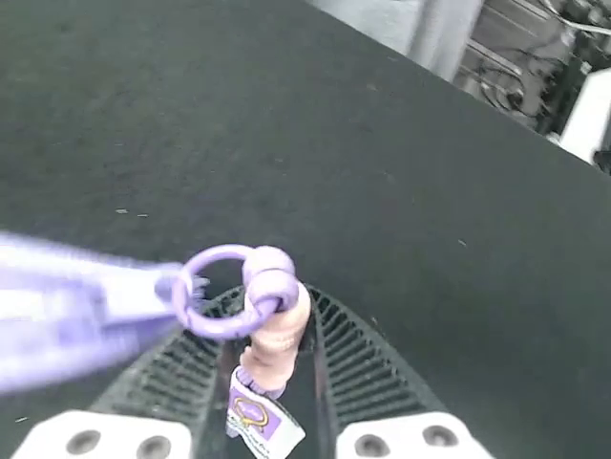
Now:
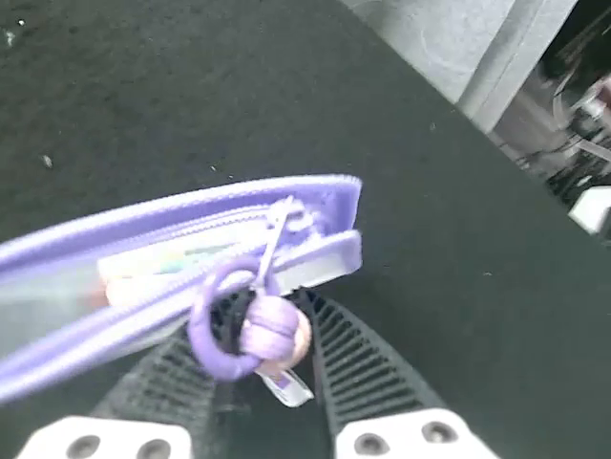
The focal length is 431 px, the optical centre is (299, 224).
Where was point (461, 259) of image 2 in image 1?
[439, 239]
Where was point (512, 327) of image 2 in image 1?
[513, 300]
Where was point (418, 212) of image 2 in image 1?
[378, 200]
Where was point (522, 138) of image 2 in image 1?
[510, 37]
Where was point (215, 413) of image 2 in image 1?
on the gripper
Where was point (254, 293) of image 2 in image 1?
moved
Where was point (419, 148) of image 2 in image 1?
[363, 124]
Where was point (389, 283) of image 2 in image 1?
[362, 291]
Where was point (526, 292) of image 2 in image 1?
[522, 254]
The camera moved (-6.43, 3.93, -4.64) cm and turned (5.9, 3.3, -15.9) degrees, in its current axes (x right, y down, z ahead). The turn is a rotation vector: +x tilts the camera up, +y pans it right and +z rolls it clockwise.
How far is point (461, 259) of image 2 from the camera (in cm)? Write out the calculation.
In image 1: (439, 239)
Lens distortion: small
With the camera's turn undone = (439, 239) rotated by (-5.9, -3.3, 15.9) degrees = (398, 317)
Parallax in x = 398 - 461 = -63 px
Pixels from centre = 398 - 299 = 99 px
Depth = (focal length * move right - pixels from centre * move ahead) / parallax = (431 * (-6.43) - 99 * (-4.64)) / (-63) = (-2771.33 - (-459.36)) / (-63) = -2311.97 / (-63) = 36.7 cm
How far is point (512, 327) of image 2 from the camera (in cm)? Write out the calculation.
In image 1: (513, 300)
Lens distortion: small
With the camera's turn undone = (513, 300) rotated by (-5.9, -3.3, 15.9) degrees = (454, 397)
Parallax in y = 397 - 327 = 70 px
Pixels from centre = 397 - 224 = 173 px
Depth = (focal length * move down - pixels from centre * move ahead) / parallax = (431 * 3.93 - 173 * (-4.64)) / 70 = (1693.83 - (-802.72)) / 70 = 2496.55 / 70 = 35.7 cm
